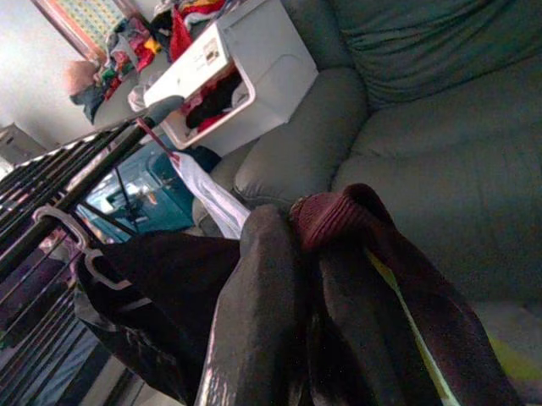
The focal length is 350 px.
Which of the surface at [132, 54] and the surface at [513, 276] is the camera farther from? -> the surface at [132, 54]
At what distance from the camera does the surface at [247, 178] appear? -> approximately 0.816 m
Guess how far the surface at [217, 100] is from the lens. -> approximately 0.927 m
What's the camera's distance to the surface at [223, 162]? -> approximately 0.985 m
